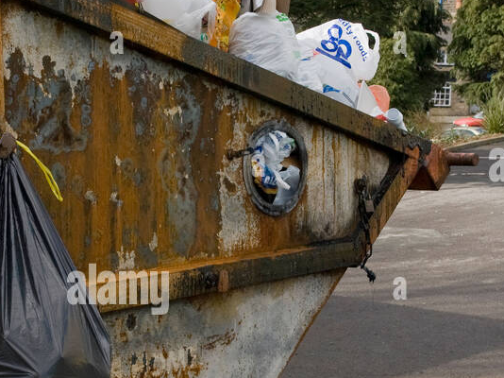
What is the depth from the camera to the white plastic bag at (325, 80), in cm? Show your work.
Opposite edges: (299, 63), (359, 92)
Physical size parallel to the image plane ≈ 24.9 cm
Size in pixels = √((359 − 299)² + (92 − 63)²) = 67 px
Focal length ≈ 980 px
Depth = focal length × physical size / size in pixels = 980 × 24.9 / 67 = 364.2 cm
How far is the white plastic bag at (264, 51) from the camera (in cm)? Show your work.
Opposite edges: (228, 47), (298, 47)
Physical size parallel to the image plane ≈ 23.9 cm
Size in pixels = 298 − 228 = 70 px
Depth = focal length × physical size / size in pixels = 980 × 23.9 / 70 = 334.6 cm
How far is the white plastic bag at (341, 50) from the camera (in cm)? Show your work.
Opposite edges: (297, 33), (376, 70)
Physical size parallel to the image plane ≈ 33.5 cm
Size in pixels = √((376 − 297)² + (70 − 33)²) = 87 px
Depth = focal length × physical size / size in pixels = 980 × 33.5 / 87 = 377.4 cm
